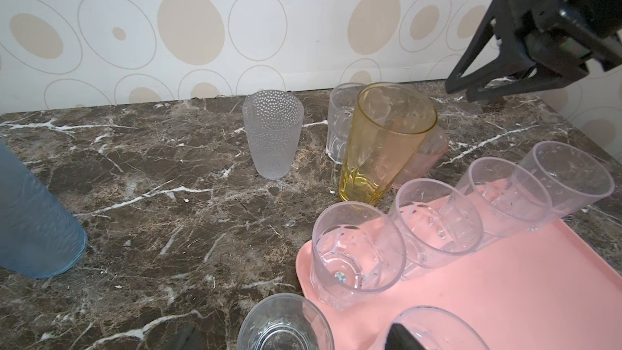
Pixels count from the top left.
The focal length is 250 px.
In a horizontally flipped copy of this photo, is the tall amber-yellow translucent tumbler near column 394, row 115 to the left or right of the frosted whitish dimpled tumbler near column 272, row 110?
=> left
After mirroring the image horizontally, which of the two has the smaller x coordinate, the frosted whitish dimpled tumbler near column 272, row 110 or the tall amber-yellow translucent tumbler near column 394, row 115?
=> the tall amber-yellow translucent tumbler
